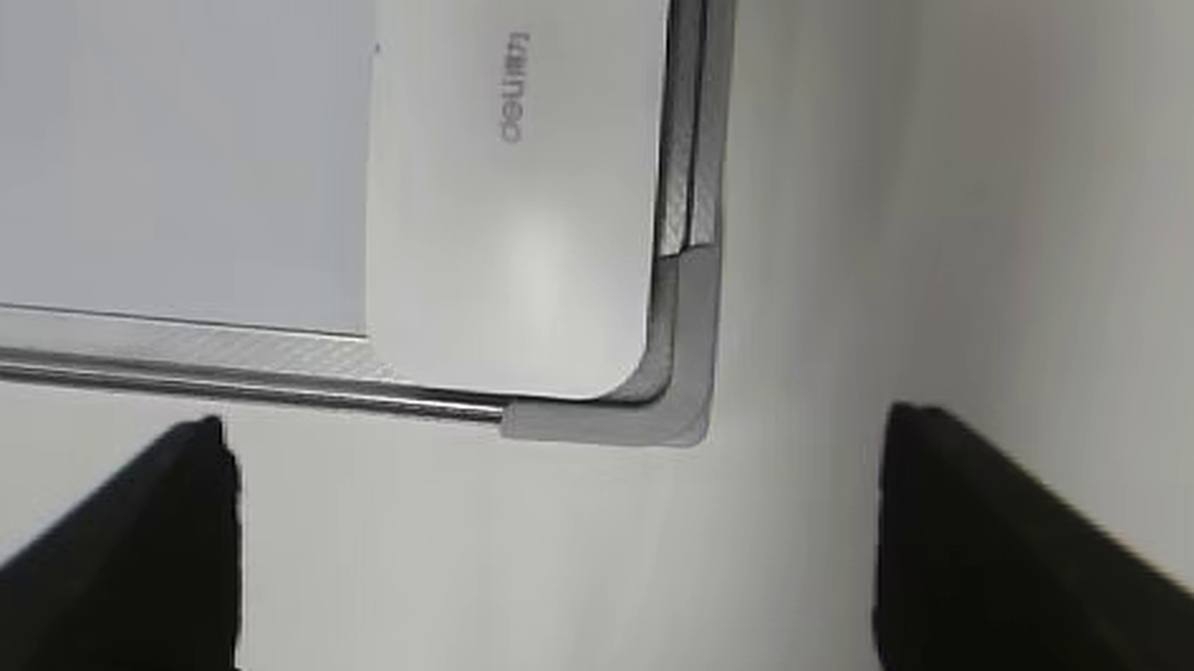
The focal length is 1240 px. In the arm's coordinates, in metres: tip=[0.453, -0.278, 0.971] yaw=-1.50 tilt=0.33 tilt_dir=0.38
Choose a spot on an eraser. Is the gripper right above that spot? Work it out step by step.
Eraser: pixel (521, 66)
Spot straight below the gripper: (610, 268)
Error right in the picture: about -0.021 m
Error up in the picture: about 0.045 m
Picture right, in the arm's axes = (cos(yaw), sin(yaw)) = (cos(-1.50), sin(-1.50)) = (0.071, -0.997)
Picture up, in the arm's axes = (-sin(yaw), cos(yaw)) = (0.997, 0.071)
Move = error right * picture right + error up * picture up = -0.021 * (0.071, -0.997) + 0.045 * (0.997, 0.071) = (0.043, 0.024) m
Goal = tip + move = (0.453, -0.278) + (0.043, 0.024) = (0.496, -0.254) m
Length of the move = sqrt(0.043^2 + 0.024^2) = 0.049 m
Lined up (within 0.02 m)? 0.049 >= 0.02, so no
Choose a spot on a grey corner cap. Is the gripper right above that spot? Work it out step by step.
Grey corner cap: pixel (609, 414)
Spot straight below the gripper: (610, 268)
Error right in the picture: about -0.001 m
Error up in the picture: about -0.037 m
Picture right, in the arm's axes = (cos(yaw), sin(yaw)) = (cos(-1.50), sin(-1.50)) = (0.071, -0.997)
Picture up, in the arm's axes = (-sin(yaw), cos(yaw)) = (0.997, 0.071)
Move = error right * picture right + error up * picture up = -0.001 * (0.071, -0.997) + (-0.037) * (0.997, 0.071) = (-0.037, -0.002) m
Goal = tip + move = (0.453, -0.278) + (-0.037, -0.002) = (0.416, -0.280) m
Length of the move = sqrt((-0.037)^2 + (-0.002)^2) = 0.037 m
Lined up (within 0.02 m)? 0.037 >= 0.02, so no
